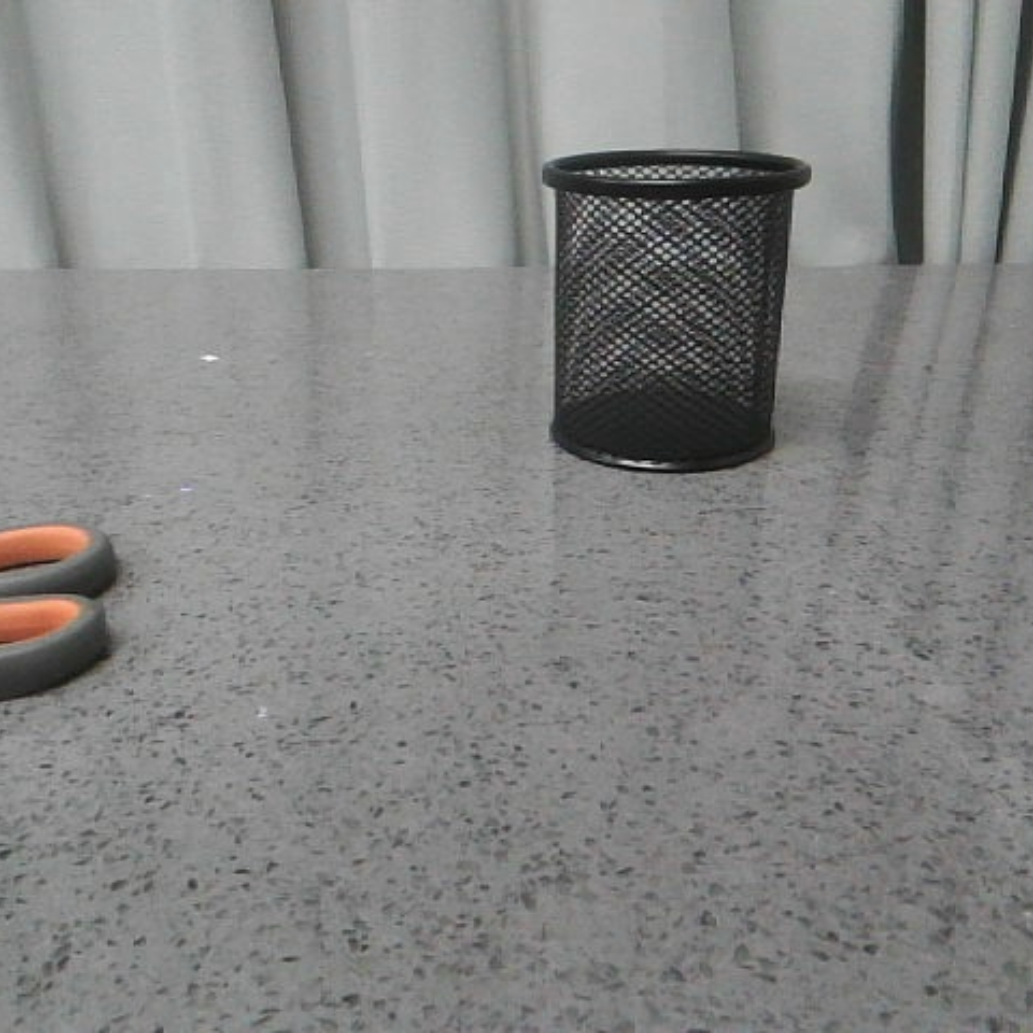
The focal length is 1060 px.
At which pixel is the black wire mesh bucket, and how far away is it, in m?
(666, 289), 0.334 m
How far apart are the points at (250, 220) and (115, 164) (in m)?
0.111
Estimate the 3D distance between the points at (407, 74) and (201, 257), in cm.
17.5
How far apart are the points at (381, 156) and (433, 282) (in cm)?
8.3
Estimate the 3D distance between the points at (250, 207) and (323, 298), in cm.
8.9
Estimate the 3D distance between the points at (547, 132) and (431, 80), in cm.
8.1
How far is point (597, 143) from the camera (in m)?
0.652
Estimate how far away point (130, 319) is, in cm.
73.0
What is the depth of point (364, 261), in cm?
71.2
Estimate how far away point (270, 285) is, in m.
0.680
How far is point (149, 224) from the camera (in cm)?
70.4
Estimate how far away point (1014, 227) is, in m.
0.697
